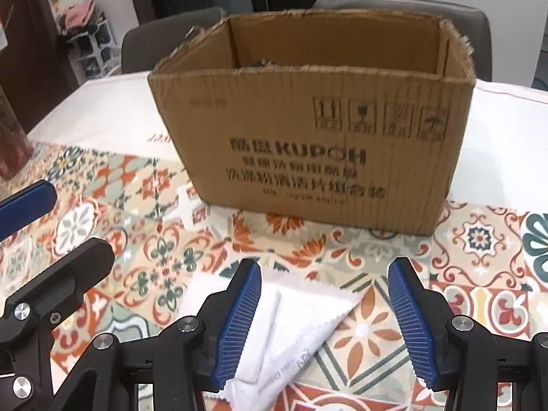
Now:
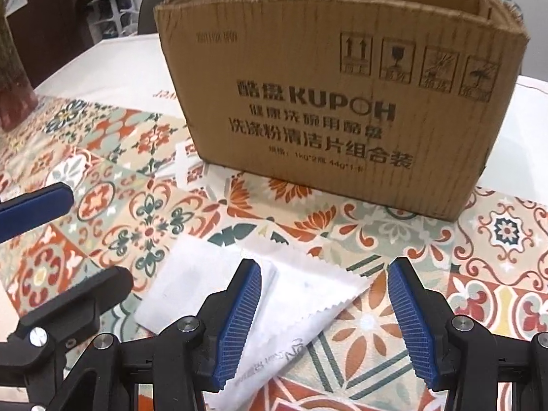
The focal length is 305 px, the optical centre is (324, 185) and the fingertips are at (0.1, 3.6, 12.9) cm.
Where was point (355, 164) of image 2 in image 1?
[338, 199]
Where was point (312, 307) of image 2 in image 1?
[314, 322]
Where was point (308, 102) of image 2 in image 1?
[292, 153]
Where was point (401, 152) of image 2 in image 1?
[375, 186]
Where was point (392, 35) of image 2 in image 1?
[356, 97]
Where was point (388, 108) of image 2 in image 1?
[359, 154]
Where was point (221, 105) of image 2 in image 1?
[217, 158]
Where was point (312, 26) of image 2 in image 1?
[288, 93]
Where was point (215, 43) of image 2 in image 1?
[207, 107]
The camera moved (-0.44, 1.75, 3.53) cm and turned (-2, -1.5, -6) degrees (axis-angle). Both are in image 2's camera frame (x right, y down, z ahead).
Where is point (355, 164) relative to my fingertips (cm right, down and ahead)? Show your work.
Same point in image 1: (338, 199)
Lens distortion: small
Without the rotation = (338, 199) rotated by (2, 1.5, 6) degrees = (345, 190)
Parallax in y = 190 - 164 = 26 px
Pixels from centre = 190 - 185 = 5 px
Depth = (focal length · move down - pixels from centre · move ahead) / parallax = (305 · 1.75 - 5 · 3.53) / 26 = (533.75 - 17.65) / 26 = 516.1 / 26 = 19.9 cm
Right of the camera = (x - centre x) · depth / focal length = (355 - 324) · 19.9 / 305 = 2.0 cm
Down from the camera = (y - centre y) · depth / focal length = (164 - 185) · 19.9 / 305 = -1.4 cm
Offset = (right, down, depth) - fingertips = (2.0, -1.4, 19.9) - (0.1, 3.6, 12.9) = (1.9, -5.0, 7.0) cm
If I closed now, would that point be between the fingertips? no
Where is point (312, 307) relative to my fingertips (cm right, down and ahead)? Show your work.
Same point in image 1: (314, 322)
Lens distortion: small
Without the rotation = (314, 322) rotated by (2, 1.5, 6) degrees = (309, 308)
Parallax in x = 309 - 312 = -3 px, too small to triangulate
Depth by eye ≈ 17.5 cm
Right of the camera ≈ -0.7 cm
Down from the camera ≈ 7.5 cm
Offset = (right, down, depth) - fingertips = (-0.7, 7.5, 17.5) - (0.1, 3.6, 12.9) = (-0.8, 3.9, 4.6) cm
If I closed now, would that point be between the fingertips? no
